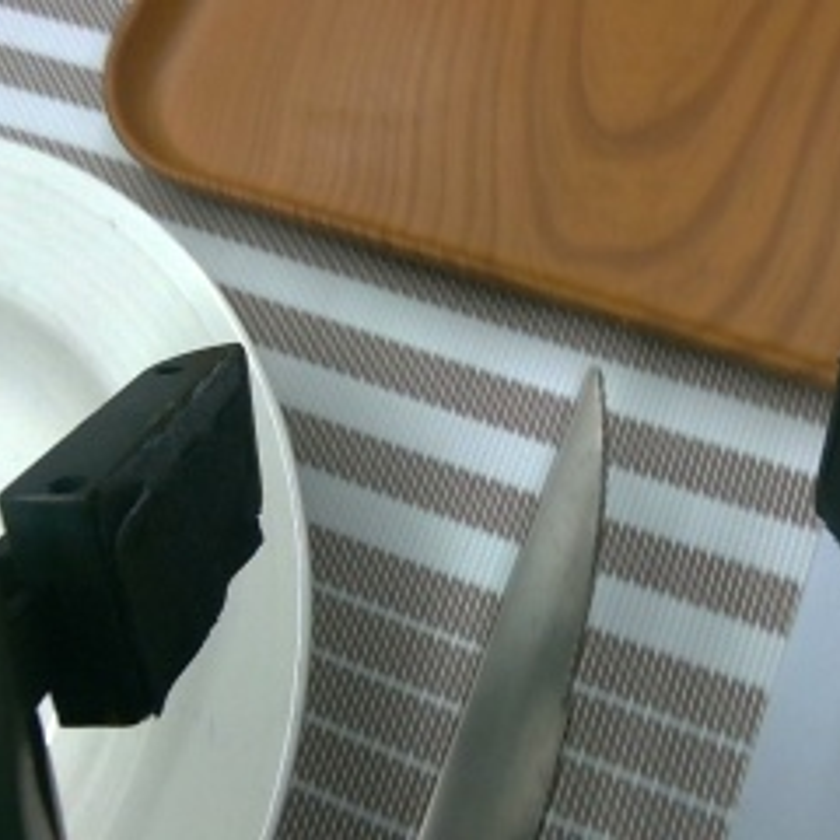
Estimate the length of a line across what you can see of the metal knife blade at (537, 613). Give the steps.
True span ≈ 1.8 cm
Edges: (500, 600), (583, 629)
Apparent span = √((583 - 500)² + (629 - 600)²) = 88 px
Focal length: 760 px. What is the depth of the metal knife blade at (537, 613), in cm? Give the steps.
Depth = focal length × true span / apparent span = 760 × 1.8 / 88 = 15.5 cm
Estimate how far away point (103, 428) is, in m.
0.078
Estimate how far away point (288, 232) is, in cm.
18.6
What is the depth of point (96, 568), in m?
0.069
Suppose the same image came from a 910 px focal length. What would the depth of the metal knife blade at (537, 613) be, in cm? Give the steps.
Depth = focal length × true span / apparent span = 910 × 1.8 / 88 = 18.6 cm
